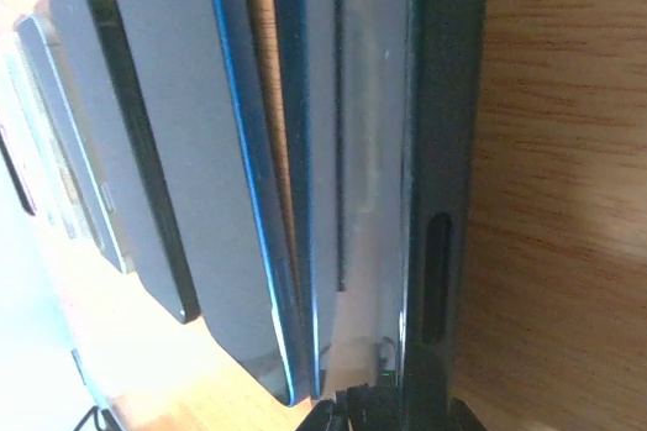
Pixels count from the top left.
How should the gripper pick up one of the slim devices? Gently, by its two flat faces.
how much to move the arm left or right and up or down so it lines up with the blue-edged phone at 259,183
No need to be exact. 3 centimetres left; 3 centimetres up
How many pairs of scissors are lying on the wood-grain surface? There are no scissors in view.
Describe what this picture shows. A close-up of several slim, dark, phone-like devices standing on edge in a row on a wood-grain surface, with the tips of a black gripper at the bottom.
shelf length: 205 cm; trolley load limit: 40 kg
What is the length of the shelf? 205 cm
